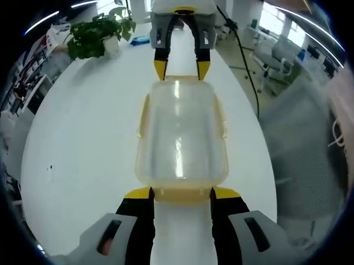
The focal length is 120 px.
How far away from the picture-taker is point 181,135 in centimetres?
19.7

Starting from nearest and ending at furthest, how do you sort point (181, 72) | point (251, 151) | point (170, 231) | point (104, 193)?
1. point (170, 231)
2. point (104, 193)
3. point (251, 151)
4. point (181, 72)

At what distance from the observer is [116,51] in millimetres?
414

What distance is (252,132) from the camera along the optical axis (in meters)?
0.23

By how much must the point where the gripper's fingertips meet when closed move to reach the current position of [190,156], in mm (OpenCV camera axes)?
(18, -13, 55)

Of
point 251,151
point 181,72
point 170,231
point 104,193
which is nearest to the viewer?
point 170,231

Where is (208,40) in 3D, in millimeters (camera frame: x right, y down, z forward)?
(43, -141, 135)

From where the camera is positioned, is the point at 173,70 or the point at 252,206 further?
the point at 173,70

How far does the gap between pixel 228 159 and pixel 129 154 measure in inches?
7.30

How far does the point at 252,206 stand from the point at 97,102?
456 mm

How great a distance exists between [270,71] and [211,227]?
7.687 ft

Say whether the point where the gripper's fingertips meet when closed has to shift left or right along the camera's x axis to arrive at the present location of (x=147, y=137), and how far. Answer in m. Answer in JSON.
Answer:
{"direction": "left", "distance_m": 0.053}

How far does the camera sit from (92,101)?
0.920 feet

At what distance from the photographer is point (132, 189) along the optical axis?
17.5cm

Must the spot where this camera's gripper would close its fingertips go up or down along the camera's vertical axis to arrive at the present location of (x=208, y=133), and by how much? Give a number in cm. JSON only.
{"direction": "up", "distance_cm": 4.9}

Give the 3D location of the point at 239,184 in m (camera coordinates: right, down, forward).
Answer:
(0.108, 0.095, 0.179)

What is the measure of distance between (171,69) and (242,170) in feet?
1.13

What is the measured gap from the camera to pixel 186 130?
201mm

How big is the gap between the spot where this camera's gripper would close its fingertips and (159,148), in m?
0.07

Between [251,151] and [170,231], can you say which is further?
[251,151]

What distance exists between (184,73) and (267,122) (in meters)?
0.28

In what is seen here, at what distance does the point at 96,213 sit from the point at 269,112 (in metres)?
0.45

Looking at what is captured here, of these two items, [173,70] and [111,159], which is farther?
[173,70]

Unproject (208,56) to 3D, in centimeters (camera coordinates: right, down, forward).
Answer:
(4.6, -12.3, 15.8)

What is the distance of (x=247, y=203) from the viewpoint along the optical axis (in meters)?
0.16

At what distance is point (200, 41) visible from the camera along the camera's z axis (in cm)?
13.8

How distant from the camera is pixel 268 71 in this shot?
1.28 meters
